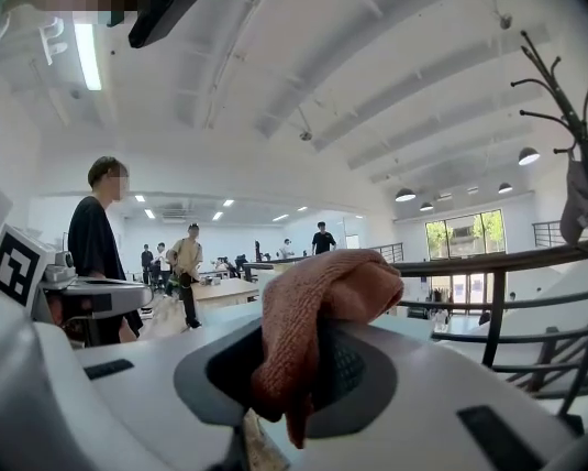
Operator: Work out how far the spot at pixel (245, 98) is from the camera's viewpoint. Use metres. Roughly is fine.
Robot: Close to 2.2 m.
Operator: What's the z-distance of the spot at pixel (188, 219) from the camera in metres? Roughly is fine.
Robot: 5.5 m from the camera.
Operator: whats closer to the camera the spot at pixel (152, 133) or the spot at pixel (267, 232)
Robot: The spot at pixel (152, 133) is the nearer one.
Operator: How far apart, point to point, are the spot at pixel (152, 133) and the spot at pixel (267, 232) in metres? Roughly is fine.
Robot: They're about 4.6 m apart.
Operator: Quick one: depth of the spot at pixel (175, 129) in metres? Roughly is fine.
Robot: Estimated at 2.3 m.
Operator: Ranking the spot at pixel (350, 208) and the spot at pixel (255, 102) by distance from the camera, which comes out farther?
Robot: The farther one is the spot at pixel (350, 208).
